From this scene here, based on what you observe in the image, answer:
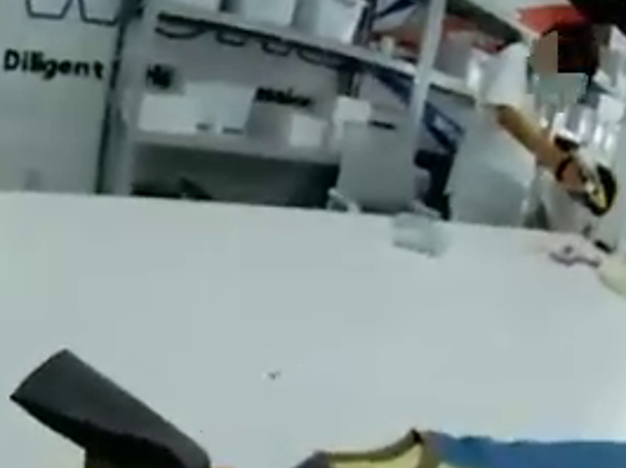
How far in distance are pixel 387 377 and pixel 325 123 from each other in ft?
6.996

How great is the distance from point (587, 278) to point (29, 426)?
56.79 inches

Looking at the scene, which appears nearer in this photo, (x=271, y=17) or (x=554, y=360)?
(x=554, y=360)

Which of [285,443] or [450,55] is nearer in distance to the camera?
[285,443]

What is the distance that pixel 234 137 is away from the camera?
239.8 centimetres

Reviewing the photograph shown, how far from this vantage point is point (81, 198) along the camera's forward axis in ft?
2.910

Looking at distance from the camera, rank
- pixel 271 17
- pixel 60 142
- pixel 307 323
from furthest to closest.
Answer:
1. pixel 60 142
2. pixel 271 17
3. pixel 307 323

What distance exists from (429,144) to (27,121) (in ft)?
8.836

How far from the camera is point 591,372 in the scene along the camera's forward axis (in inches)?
28.75

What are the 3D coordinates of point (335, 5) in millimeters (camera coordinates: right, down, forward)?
(145, -1087, 2229)

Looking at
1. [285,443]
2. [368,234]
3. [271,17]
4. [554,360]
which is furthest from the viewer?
[271,17]

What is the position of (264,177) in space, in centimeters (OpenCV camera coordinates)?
(-27.3, -32.3, 284.1)

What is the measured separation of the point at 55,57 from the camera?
2.163 m

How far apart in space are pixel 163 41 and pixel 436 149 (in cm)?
215.3

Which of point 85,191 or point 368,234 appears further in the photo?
point 85,191

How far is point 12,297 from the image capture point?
502 millimetres

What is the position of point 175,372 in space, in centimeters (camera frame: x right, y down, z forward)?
(-13.5, 14.0, 47.5)

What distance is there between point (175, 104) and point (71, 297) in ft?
5.445

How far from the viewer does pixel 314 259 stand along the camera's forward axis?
885mm

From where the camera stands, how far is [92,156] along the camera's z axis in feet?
7.979

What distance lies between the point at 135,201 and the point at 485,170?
1.230 m

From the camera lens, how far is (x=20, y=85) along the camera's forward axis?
209.8 cm

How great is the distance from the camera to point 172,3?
6.098 ft
